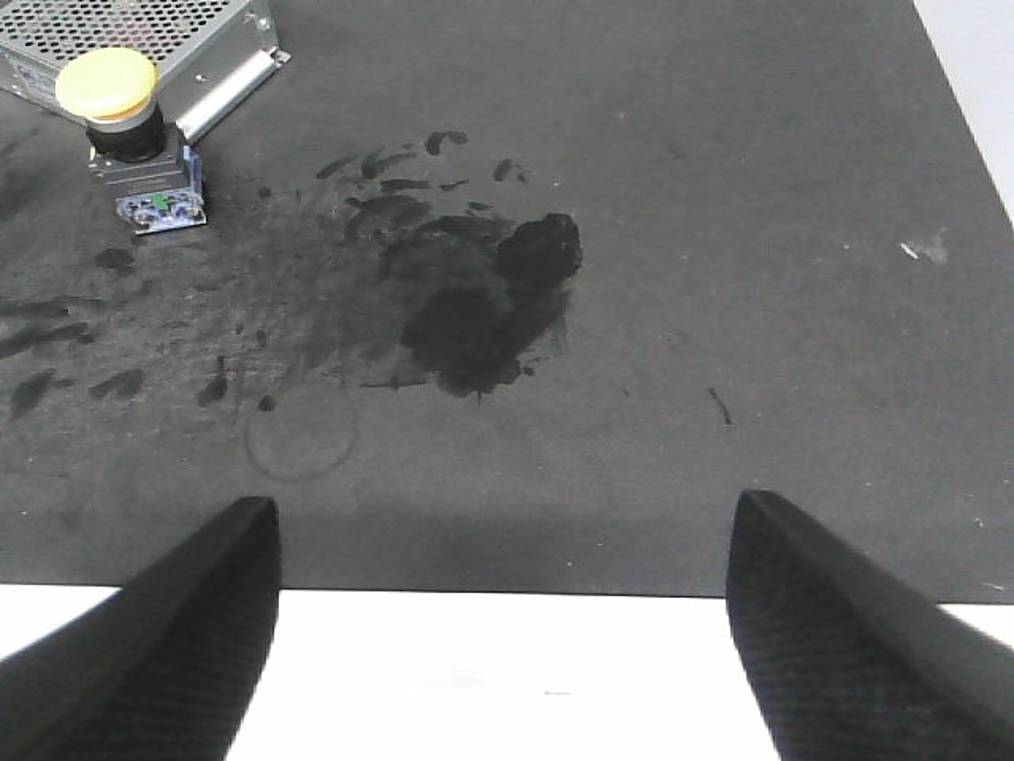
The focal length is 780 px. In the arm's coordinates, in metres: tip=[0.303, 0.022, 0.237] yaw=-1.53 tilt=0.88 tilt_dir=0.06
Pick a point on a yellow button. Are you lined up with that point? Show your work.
Yellow button: pixel (106, 83)
Going straight down, the gripper lands at: (505, 674)
Gap right in the picture ≈ -0.160 m
Gap up in the picture ≈ 0.214 m
Picture right, in the arm's axes = (cos(yaw), sin(yaw)) = (cos(-1.53), sin(-1.53)) = (0.041, -0.999)
Picture up, in the arm's axes = (-sin(yaw), cos(yaw)) = (0.999, 0.041)
Move = gap right × picture right + gap up × picture up = -0.160 × (0.041, -0.999) + 0.214 × (0.999, 0.041) = (0.207, 0.169) m
New position = tip + move = (0.303, 0.022) + (0.207, 0.169) = (0.510, 0.191) m
Length of the move = √(0.207² + 0.169²) = 0.267 m
Lined up (within 0.02 m)? 0.267 ≥ 0.02, so no
